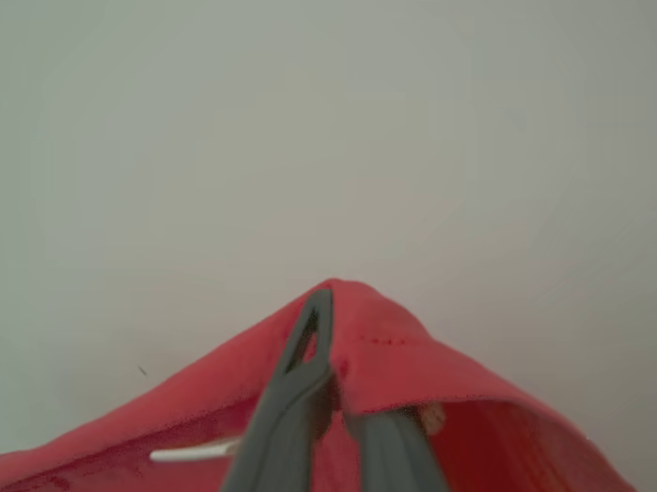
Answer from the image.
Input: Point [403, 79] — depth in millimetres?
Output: 212 mm
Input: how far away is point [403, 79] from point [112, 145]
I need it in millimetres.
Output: 191 mm
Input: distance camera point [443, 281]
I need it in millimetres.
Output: 242 mm
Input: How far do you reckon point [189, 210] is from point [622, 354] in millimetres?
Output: 252 mm
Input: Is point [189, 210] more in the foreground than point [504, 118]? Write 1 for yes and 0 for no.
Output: 0
